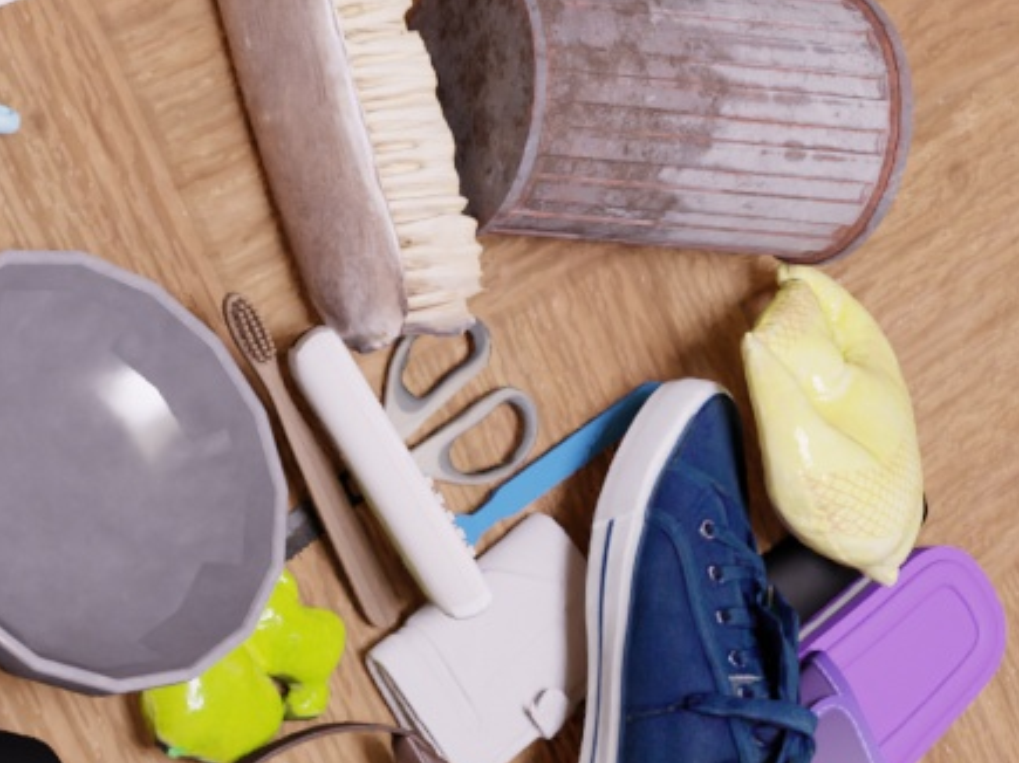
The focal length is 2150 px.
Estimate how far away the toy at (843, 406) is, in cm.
102.0
